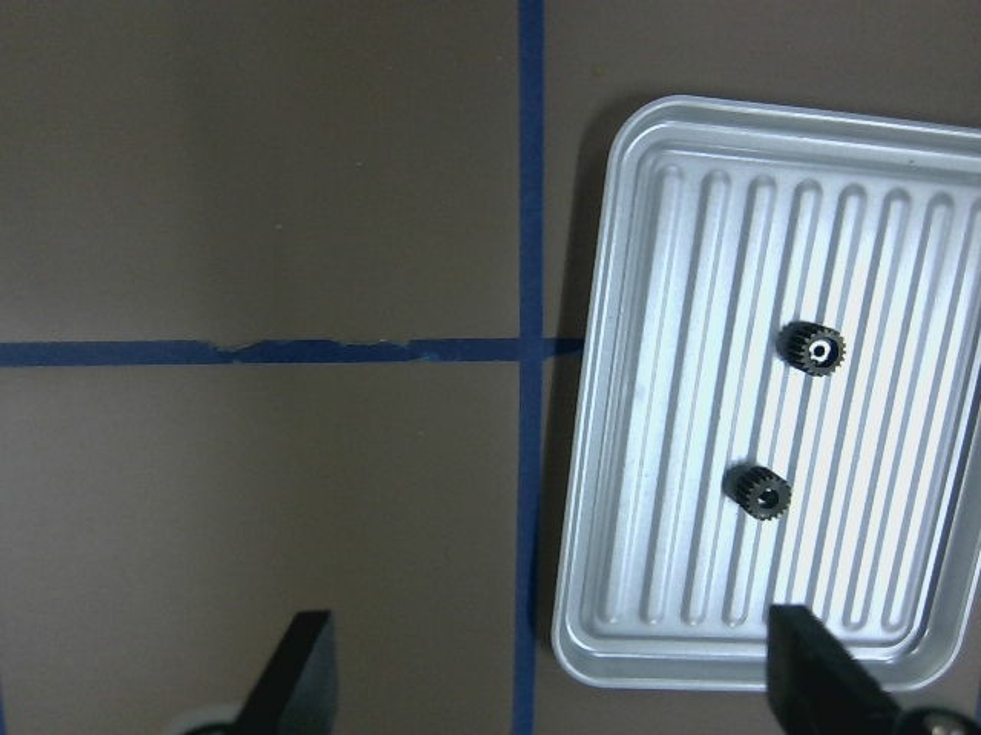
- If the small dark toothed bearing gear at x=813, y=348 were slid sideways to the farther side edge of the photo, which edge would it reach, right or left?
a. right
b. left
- b
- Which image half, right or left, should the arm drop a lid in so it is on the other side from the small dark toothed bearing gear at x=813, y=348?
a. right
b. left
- b
